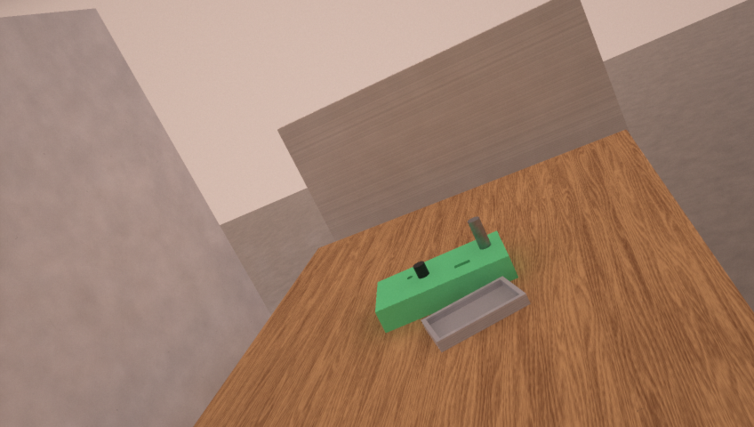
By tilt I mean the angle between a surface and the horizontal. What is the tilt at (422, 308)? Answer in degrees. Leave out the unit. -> 90
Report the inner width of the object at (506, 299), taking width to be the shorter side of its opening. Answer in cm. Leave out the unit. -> 5.6
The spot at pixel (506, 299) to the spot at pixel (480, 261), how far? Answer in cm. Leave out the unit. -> 7.4
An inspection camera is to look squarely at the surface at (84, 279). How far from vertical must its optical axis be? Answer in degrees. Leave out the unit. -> 90
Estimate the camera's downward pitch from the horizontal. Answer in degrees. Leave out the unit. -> 14
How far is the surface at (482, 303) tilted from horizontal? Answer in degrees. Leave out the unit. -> 0
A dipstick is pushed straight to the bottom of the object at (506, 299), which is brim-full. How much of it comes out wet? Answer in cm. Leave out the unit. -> 0.8
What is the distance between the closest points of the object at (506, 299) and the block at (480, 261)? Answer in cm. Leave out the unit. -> 0.7
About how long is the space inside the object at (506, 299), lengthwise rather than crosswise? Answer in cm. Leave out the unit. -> 9.8
